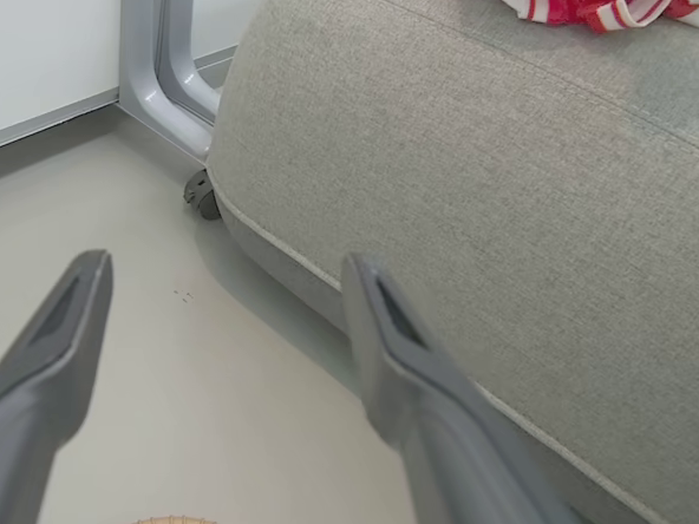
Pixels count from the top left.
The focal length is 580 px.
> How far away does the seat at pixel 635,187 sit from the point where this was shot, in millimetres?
375 millimetres
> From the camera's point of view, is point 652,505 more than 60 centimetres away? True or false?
false
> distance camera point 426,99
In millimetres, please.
409 millimetres
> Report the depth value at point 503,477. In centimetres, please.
8.0 centimetres
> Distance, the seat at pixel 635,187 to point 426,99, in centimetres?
13.4 centimetres
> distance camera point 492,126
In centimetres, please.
39.7 centimetres
